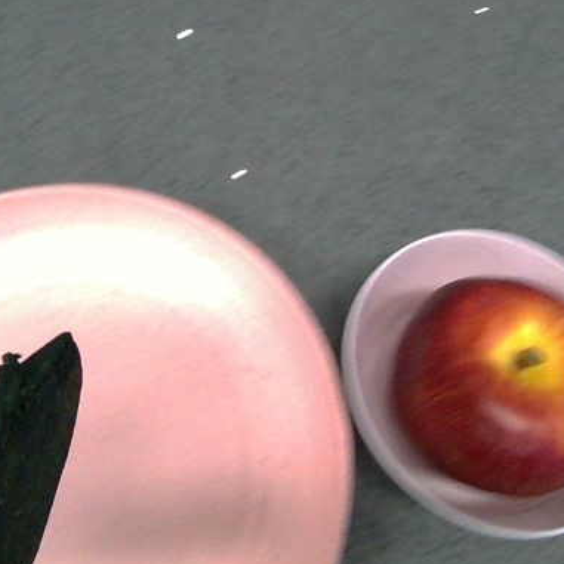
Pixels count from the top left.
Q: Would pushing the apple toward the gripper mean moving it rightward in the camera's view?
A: No.
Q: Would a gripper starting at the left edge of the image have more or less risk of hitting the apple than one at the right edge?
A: Less.
